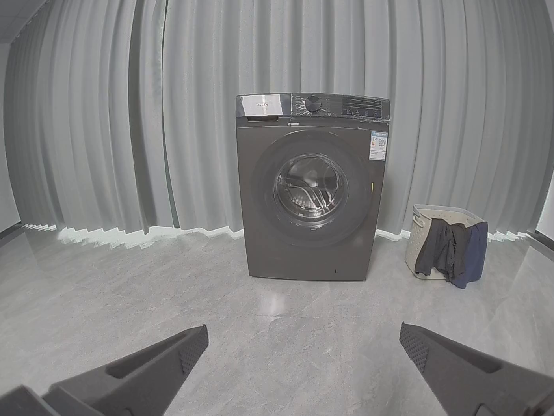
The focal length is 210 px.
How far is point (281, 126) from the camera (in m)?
0.717
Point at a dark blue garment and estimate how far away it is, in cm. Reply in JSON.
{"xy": [477, 243], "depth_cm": 82.7}
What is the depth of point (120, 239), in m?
1.326
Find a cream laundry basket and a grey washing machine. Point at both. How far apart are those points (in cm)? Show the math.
Cream laundry basket: at (419, 218), depth ≈ 97.1 cm
Grey washing machine: at (311, 153), depth ≈ 75.8 cm
Offset in the image plane ≈ 62.1 cm
Depth offset = 97.1 - 75.8 = 21.3 cm
Straight-line distance = sqrt(offset in the image plane^2 + depth offset^2) = sqrt(62.1^2 + 21.3^2) = 65.7 cm
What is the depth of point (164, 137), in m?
1.184
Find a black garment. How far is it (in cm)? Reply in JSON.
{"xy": [443, 252], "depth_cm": 86.1}
